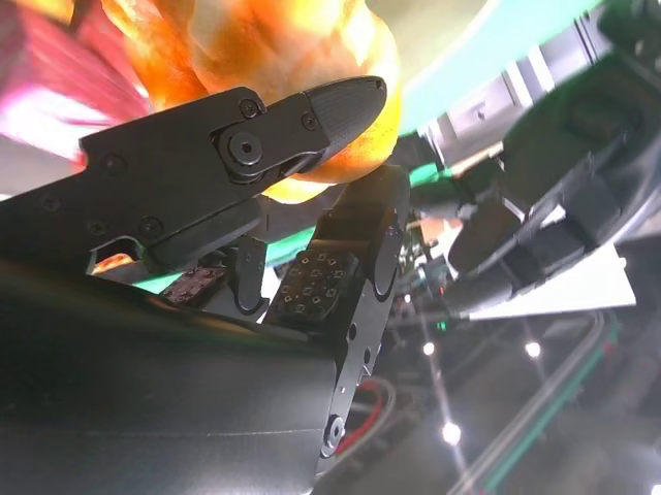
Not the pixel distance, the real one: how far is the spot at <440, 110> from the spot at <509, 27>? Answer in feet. 0.9 ft
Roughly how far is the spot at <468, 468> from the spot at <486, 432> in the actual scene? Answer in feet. 1.5 ft
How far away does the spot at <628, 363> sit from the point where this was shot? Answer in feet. 12.5 ft
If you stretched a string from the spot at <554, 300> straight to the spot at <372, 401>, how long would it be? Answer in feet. 12.7 ft
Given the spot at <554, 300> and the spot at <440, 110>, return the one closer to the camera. the spot at <440, 110>
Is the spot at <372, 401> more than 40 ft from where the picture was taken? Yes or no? no
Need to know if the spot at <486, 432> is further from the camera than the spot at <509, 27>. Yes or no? yes
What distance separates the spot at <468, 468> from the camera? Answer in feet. 12.0 ft
